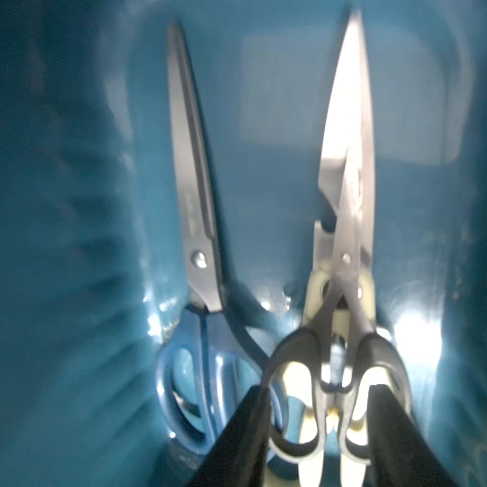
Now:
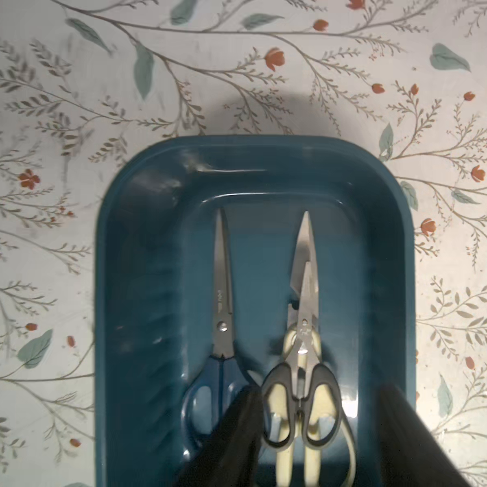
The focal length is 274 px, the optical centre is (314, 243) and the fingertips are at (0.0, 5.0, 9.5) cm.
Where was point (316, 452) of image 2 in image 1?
[359, 464]
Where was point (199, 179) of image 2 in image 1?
out of view
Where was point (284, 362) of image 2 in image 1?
[308, 326]
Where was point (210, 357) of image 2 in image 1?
[187, 308]
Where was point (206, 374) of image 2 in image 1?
[182, 333]
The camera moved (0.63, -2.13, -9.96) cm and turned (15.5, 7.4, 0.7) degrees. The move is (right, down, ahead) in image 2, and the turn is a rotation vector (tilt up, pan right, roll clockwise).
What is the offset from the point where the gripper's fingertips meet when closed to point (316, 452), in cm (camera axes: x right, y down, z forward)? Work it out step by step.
Match in image 1: (359, 464)
Lens distortion: small
With the camera's turn undone = (359, 464) rotated by (-15.5, -7.4, -0.7) degrees = (336, 619)
Disparity in y = 619 - 452 = 167 px
Pixels from centre = 619 - 243 = 376 px
Depth = (focal length * move down - pixels from centre * move ahead) / disparity = (274 * (-2.13) - 376 * (-9.96)) / 167 = (-583.62 - (-3744.96)) / 167 = 3161.34 / 167 = 18.9 cm
Right of the camera ~ 0.1 cm
Down from the camera ~ 13.5 cm
Offset = (right, down, depth) - fingertips = (0.1, 13.5, 18.9) - (0.0, 5.0, 9.5) = (0.1, 8.5, 9.4) cm
Between the fingers? no
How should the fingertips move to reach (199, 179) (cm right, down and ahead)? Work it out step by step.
Match in image 1: out of view, so can't triangulate
Estimated depth ~ 18.3 cm
Right of the camera ~ -7.7 cm
Down from the camera ~ -4.0 cm
Offset = (right, down, depth) - fingertips = (-7.7, -4.0, 18.3) - (0.0, 5.0, 9.5) = (-7.7, -9.0, 8.8) cm
Between the fingers? no
